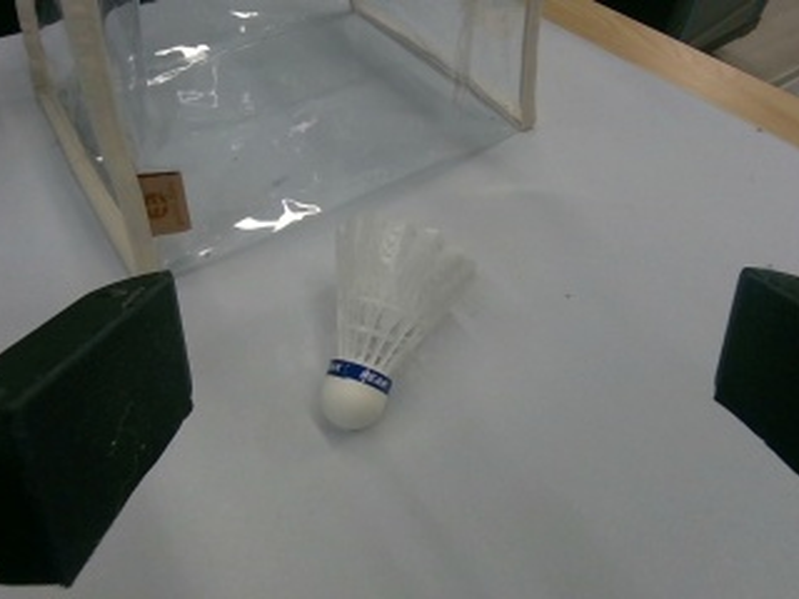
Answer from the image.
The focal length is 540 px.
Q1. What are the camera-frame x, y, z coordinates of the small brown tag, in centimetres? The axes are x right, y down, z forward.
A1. (-10.6, -5.0, 22.9)

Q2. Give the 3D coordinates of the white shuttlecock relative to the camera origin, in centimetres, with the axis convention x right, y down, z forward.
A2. (-0.9, 0.6, 21.7)

